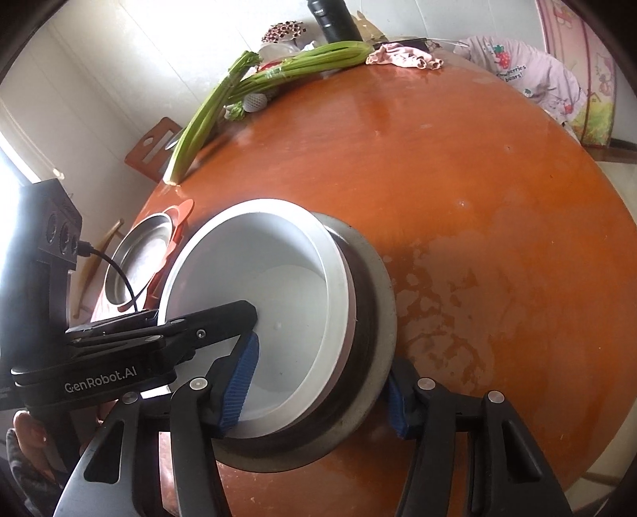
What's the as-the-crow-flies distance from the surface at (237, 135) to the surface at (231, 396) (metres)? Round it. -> 0.52 m
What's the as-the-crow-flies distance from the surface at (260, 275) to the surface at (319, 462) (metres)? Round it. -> 0.12 m
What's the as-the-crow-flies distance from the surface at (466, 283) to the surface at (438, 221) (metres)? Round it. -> 0.05 m
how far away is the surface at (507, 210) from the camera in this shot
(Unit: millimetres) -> 134 mm
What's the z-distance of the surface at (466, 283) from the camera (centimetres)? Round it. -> 13 cm
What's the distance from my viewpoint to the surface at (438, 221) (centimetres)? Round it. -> 16 cm
